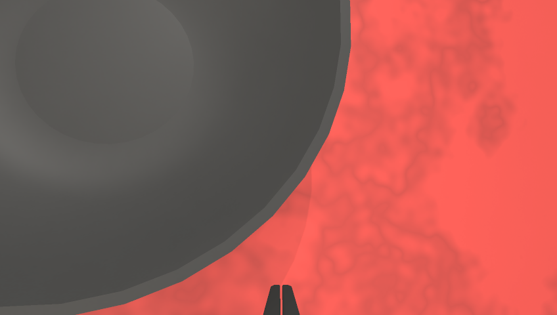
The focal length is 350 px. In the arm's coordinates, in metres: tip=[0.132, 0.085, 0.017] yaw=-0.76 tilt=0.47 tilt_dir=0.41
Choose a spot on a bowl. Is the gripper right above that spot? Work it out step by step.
Bowl: at (152, 137)
Where the gripper would land: (267, 275)
Offset right in the image ~ -0.043 m
Offset up in the image ~ 0.052 m
Image right, in the arm's axes = (cos(yaw), sin(yaw)) = (cos(-0.76), sin(-0.76)) = (0.725, -0.689)
Image up, in the arm's axes = (-sin(yaw), cos(yaw)) = (0.689, 0.725)
Move = offset right * image right + offset up * image up = -0.043 * (0.725, -0.689) + 0.052 * (0.689, 0.725) = (0.005, 0.067) m
Goal = tip + move = (0.132, 0.085) + (0.005, 0.067) = (0.137, 0.152) m
Length of the move = sqrt(0.005**2 + 0.067**2) = 0.067 m
Lined up (within 0.02 m)? 0.067 >= 0.02, so no
